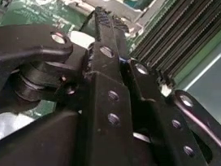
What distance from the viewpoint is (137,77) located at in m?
0.122

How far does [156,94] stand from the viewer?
4.51 inches

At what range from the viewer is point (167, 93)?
22.8 cm

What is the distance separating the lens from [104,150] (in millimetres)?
72

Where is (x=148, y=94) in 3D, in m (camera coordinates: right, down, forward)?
(0.013, 0.004, 0.111)

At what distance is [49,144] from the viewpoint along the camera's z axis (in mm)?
74

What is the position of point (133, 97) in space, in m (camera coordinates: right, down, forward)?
(0.008, 0.005, 0.111)

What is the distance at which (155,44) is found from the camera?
221 mm

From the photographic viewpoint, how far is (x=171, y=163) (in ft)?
0.273

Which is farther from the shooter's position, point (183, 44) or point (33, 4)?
point (183, 44)

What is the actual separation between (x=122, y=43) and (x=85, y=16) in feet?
0.222

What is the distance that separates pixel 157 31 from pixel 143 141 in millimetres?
131

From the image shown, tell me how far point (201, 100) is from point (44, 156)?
17.0 centimetres

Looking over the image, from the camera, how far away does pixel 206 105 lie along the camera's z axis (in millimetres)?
217

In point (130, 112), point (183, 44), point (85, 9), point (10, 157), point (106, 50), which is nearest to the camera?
point (10, 157)

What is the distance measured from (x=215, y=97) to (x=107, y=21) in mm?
97

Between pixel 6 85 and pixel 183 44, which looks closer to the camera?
pixel 6 85

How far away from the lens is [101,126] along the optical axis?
0.079 metres

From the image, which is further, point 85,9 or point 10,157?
point 85,9

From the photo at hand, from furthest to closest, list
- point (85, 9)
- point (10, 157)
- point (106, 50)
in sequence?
point (85, 9), point (106, 50), point (10, 157)

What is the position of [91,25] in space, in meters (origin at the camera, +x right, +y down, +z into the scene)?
(-0.009, -0.028, 0.155)
